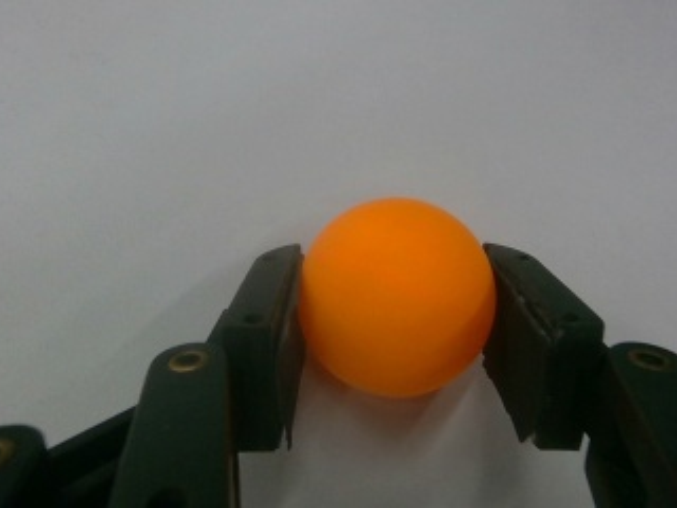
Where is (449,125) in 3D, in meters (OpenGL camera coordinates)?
(0.038, 0.044, -0.156)

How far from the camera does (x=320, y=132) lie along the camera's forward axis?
0.485 feet

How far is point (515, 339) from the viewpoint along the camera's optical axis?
2.99 inches

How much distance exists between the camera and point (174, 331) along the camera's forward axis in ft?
0.356

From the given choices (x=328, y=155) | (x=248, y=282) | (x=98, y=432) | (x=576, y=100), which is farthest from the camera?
(x=576, y=100)

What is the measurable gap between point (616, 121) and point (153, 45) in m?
0.169

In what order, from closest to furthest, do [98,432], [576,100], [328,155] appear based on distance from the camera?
[98,432]
[328,155]
[576,100]

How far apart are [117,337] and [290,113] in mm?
87

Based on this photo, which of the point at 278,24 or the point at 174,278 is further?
the point at 278,24

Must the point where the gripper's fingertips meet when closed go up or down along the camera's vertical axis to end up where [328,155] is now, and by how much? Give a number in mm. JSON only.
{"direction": "up", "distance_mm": 38}

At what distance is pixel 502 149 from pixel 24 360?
14.6 centimetres

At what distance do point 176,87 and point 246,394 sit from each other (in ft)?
0.387

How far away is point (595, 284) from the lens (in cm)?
12.7

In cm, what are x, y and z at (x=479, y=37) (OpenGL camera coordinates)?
(5.8, 8.9, -18.6)

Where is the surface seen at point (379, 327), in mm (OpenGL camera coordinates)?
(6, -11, -68)

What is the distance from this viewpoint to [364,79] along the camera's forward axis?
16.4 cm

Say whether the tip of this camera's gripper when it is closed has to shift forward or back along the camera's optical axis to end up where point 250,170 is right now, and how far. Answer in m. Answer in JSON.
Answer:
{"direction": "forward", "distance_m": 0.023}

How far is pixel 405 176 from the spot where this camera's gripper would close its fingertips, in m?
0.043

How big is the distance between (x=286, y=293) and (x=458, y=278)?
3.0 cm

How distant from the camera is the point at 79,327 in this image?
4.20 inches

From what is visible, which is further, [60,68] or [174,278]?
[60,68]

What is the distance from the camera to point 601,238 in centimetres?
13.6

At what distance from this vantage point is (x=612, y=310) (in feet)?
0.404

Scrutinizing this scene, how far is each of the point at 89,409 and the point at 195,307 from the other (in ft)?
0.100

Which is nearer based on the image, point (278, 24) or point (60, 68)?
point (60, 68)

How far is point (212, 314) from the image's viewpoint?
0.111 metres

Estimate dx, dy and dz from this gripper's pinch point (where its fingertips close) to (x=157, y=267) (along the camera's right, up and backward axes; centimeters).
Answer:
(-5.7, 0.4, -0.3)
